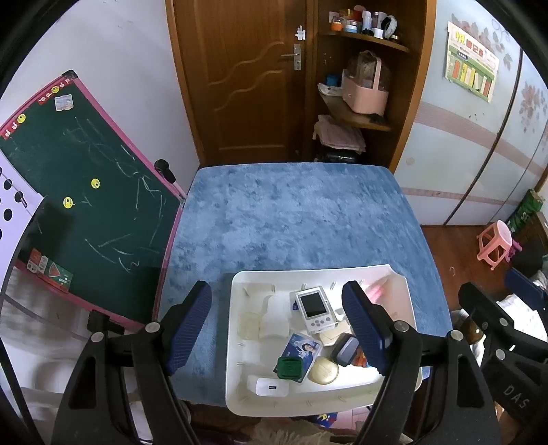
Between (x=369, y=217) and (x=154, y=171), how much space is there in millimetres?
689

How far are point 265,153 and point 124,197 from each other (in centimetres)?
125.4

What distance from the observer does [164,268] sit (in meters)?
0.604

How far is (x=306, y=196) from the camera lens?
22.18 inches

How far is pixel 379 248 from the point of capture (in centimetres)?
45.9

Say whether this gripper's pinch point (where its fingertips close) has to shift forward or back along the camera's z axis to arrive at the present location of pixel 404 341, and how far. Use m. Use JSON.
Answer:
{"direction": "back", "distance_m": 0.068}

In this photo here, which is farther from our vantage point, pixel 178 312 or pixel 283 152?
pixel 283 152

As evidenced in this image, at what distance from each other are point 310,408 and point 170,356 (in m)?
0.308

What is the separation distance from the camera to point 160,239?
60.9 centimetres

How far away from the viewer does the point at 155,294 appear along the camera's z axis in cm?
54.2

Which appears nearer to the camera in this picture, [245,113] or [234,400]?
[234,400]

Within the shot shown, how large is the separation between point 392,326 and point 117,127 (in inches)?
29.70

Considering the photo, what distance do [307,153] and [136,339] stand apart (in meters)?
1.613

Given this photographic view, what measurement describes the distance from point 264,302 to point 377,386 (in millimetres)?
288

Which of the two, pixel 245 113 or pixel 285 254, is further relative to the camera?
pixel 245 113

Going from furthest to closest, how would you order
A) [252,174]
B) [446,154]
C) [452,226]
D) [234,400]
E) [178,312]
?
1. [452,226]
2. [446,154]
3. [252,174]
4. [234,400]
5. [178,312]

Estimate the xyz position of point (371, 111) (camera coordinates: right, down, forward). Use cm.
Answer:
(46.3, -56.4, 81.6)

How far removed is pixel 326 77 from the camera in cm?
103.8

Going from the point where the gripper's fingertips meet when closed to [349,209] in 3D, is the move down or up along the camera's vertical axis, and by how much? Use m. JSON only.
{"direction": "up", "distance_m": 0.086}

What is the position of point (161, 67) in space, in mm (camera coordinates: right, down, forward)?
(-646, -924, 806)

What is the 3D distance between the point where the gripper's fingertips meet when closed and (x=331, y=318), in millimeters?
256

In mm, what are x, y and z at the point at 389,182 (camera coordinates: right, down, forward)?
(370, -150, 596)

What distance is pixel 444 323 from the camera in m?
0.329

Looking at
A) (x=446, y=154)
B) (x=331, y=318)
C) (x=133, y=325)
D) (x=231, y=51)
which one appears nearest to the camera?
(x=331, y=318)

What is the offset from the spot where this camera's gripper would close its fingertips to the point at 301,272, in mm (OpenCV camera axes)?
(45, 37, 214)

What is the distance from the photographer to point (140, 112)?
753 millimetres

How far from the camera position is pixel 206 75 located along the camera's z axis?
1046mm
